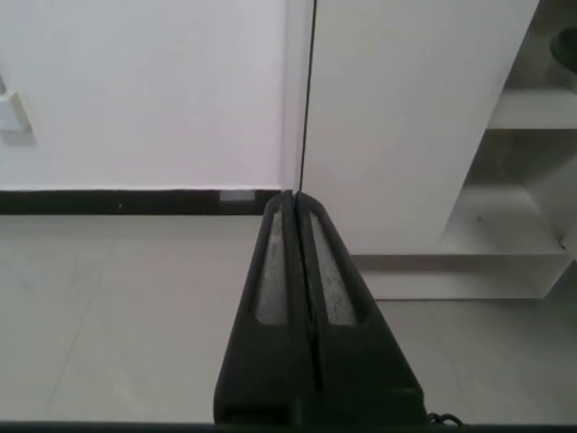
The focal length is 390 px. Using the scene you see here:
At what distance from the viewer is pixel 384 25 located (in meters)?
0.401

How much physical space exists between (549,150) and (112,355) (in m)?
0.748

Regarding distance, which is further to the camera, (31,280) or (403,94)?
(31,280)

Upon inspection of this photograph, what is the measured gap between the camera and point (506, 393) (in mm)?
591

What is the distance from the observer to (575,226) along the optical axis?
59.9 cm

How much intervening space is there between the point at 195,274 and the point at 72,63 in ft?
1.326

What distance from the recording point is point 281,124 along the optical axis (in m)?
0.707

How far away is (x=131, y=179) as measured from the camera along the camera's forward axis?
0.745m

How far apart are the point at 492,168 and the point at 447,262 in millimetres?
191

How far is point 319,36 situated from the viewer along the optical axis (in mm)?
399

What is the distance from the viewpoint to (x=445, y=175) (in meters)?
0.520

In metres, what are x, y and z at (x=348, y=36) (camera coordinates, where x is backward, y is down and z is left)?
(-0.403, -0.181, -0.059)

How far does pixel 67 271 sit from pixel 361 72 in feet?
1.947

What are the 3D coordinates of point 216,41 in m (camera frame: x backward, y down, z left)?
(-0.614, -0.275, 0.114)

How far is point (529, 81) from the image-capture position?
25.10 inches

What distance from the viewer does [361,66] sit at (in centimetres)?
42.3

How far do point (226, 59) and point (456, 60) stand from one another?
354 mm

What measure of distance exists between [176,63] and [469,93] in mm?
436

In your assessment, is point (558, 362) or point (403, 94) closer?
point (403, 94)

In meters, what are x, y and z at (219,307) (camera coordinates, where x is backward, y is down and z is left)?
(-0.651, 0.152, 0.117)
